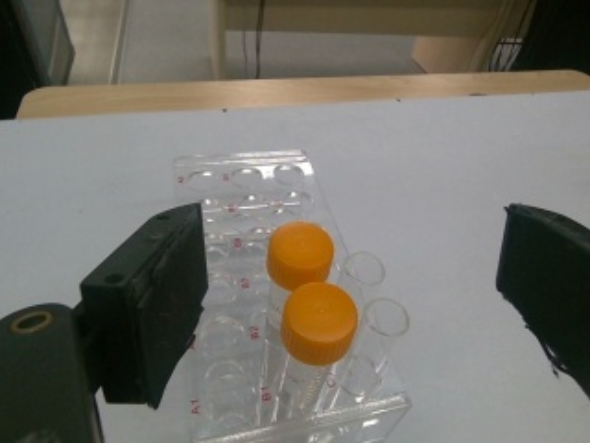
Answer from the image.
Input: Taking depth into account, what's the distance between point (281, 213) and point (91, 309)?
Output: approx. 0.149 m
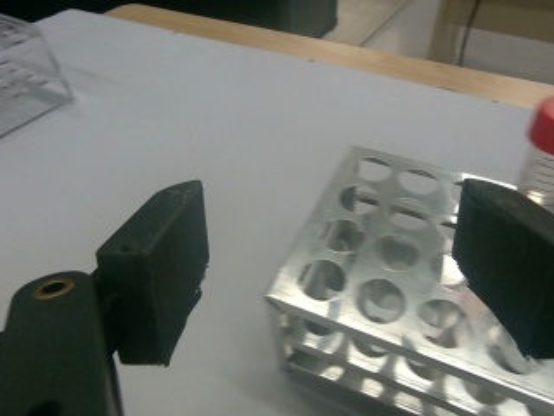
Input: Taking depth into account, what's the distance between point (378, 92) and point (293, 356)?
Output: approx. 0.285 m
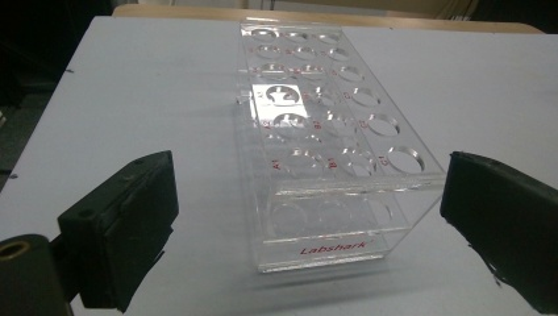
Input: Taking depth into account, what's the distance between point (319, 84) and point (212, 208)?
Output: approx. 0.100 m
